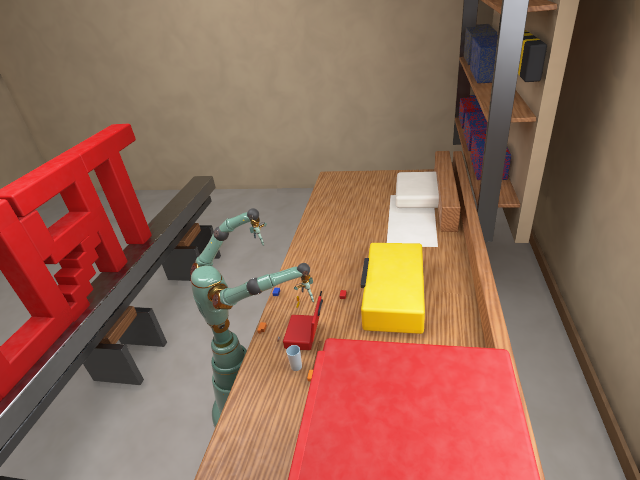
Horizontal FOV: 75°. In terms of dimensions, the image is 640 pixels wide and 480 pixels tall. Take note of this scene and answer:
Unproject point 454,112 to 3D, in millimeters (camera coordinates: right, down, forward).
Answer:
(1627, -1542, 5027)

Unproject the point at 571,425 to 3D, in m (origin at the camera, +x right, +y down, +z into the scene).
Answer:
(1.638, 1.208, 2.706)

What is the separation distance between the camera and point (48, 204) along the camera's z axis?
6.443 m

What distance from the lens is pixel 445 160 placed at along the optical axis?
3724 millimetres

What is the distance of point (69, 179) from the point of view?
9.260 ft

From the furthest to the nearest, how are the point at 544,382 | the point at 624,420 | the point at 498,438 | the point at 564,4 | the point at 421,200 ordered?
the point at 421,200 > the point at 544,382 > the point at 624,420 > the point at 564,4 > the point at 498,438

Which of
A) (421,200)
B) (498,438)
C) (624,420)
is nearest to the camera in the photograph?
(498,438)

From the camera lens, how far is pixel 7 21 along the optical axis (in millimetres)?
5374

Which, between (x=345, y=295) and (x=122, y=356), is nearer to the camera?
(x=345, y=295)

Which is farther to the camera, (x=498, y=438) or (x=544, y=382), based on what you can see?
(x=544, y=382)

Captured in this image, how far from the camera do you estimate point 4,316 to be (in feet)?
13.977

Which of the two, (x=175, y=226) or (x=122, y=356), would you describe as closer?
(x=122, y=356)

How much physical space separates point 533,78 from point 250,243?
3.337m

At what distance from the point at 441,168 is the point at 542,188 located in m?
1.251

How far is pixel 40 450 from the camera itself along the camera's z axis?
2957 millimetres

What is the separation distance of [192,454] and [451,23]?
4751mm

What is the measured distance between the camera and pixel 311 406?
1321mm

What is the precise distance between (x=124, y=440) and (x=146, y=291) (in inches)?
67.56

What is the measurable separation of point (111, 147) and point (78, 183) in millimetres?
458

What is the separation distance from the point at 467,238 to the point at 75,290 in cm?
277.3

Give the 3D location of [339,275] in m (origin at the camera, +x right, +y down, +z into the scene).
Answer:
(0.135, 0.246, 2.874)

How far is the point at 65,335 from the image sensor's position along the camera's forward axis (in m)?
2.777

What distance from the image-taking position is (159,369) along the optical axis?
3.461 metres
